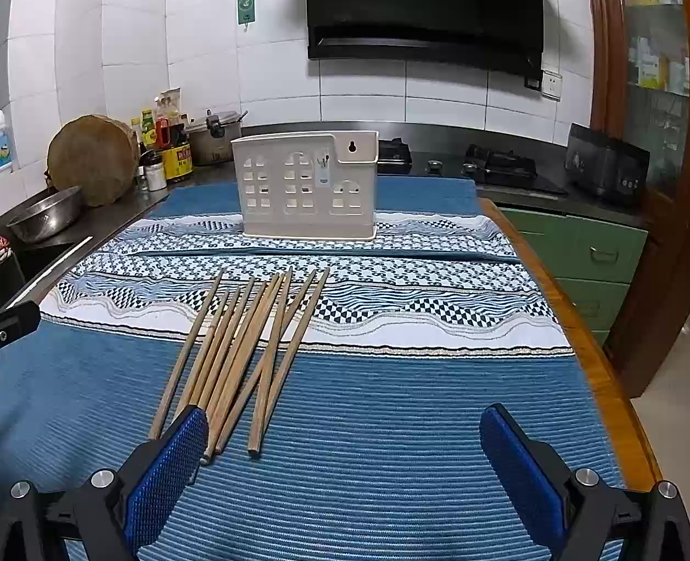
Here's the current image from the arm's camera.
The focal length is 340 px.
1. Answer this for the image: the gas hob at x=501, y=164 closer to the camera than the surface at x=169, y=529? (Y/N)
N.
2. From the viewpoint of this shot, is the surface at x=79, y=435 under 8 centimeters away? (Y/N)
N.
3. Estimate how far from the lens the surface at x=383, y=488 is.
17.3 centimeters.
